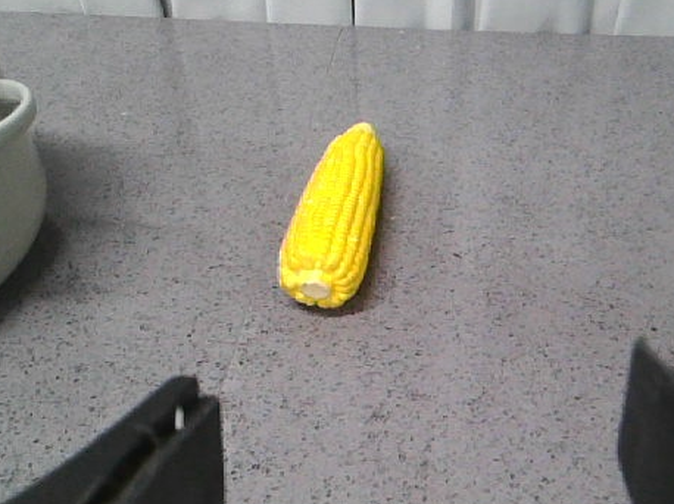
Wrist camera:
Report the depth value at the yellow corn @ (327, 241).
About 407 mm
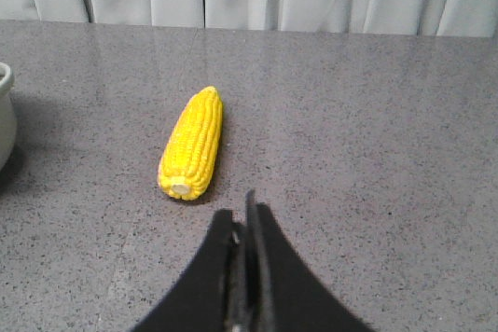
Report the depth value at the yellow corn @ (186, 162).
About 418 mm
